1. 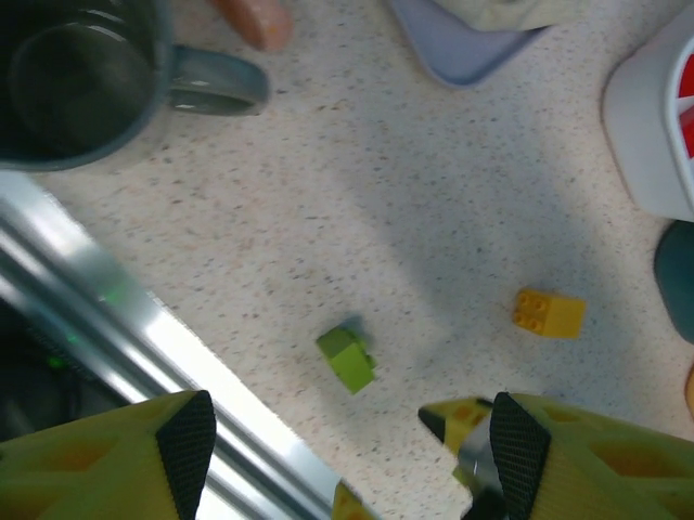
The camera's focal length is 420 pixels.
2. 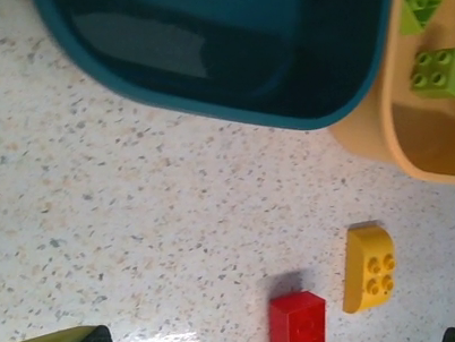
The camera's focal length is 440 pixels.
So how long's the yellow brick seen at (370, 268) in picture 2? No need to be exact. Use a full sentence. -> The longest visible dimension of the yellow brick seen at (370, 268) in picture 2 is 63 mm.
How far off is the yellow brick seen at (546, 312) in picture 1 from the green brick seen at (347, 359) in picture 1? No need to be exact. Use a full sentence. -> The green brick seen at (347, 359) in picture 1 and the yellow brick seen at (546, 312) in picture 1 are 164 mm apart.
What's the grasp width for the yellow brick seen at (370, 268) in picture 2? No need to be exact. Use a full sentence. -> Width-wise, the yellow brick seen at (370, 268) in picture 2 comes in at 36 mm.
